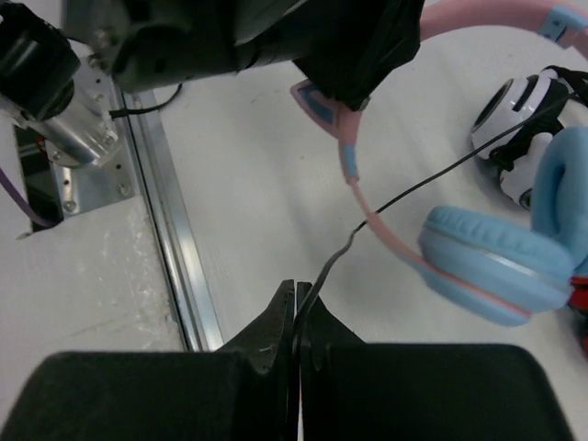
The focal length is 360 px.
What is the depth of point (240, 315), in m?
0.38
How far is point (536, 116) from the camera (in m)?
0.34
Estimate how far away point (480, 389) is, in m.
0.03
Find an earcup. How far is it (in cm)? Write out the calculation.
Position in the image: (524, 270)
Edges: (476, 313), (510, 224)
Size in pixels = sqrt((510 - 476)**2 + (313 - 224)**2) = 95 px
True size ~ 5.6 cm
Distance from the camera = focal length * true size / size in pixels = 360 * 5.6 / 95 = 21.2 cm
